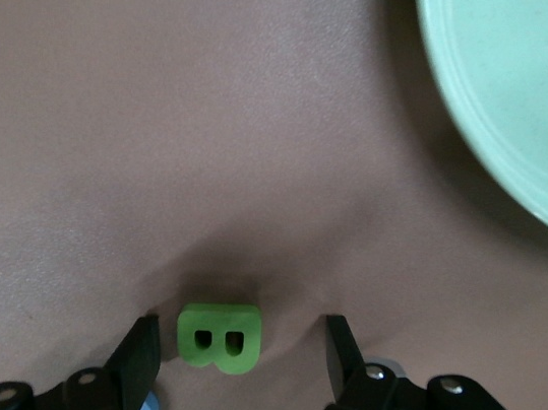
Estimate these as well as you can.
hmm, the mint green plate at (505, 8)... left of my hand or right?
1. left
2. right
2.
